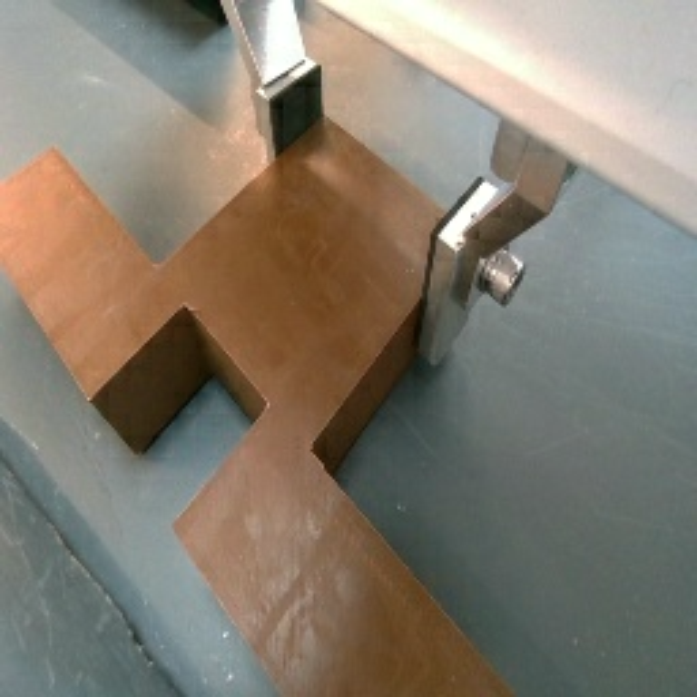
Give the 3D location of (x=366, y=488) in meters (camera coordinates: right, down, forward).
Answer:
(0.008, 0.033, 0.131)

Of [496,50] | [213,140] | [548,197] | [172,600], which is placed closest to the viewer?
[496,50]

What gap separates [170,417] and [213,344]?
29mm

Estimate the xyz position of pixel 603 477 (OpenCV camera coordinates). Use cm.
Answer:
(8.3, 3.1, 13.3)

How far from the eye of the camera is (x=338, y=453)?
0.130m

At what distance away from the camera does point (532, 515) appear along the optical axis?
12.8 cm

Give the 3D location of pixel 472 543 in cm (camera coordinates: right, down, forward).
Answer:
(3.9, 4.3, 12.6)

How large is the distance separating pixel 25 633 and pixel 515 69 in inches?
5.34

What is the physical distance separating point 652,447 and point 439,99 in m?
0.139

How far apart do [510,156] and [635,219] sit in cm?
11.6

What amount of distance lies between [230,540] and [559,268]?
0.139 meters

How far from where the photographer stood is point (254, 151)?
0.184m

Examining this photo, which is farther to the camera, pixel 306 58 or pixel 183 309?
pixel 306 58

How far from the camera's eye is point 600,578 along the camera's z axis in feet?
0.400

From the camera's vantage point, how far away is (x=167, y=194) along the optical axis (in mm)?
175

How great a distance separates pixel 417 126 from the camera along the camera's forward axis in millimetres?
191

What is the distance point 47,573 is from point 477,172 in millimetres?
182

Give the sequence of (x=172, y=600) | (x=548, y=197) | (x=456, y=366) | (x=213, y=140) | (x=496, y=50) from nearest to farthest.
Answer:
(x=496, y=50)
(x=548, y=197)
(x=172, y=600)
(x=456, y=366)
(x=213, y=140)

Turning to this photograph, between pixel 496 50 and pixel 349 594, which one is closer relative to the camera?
pixel 496 50

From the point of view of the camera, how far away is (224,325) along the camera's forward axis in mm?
123

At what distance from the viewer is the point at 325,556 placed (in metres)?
0.098

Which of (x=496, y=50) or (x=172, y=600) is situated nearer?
(x=496, y=50)

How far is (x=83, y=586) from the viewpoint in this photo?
11.1 cm
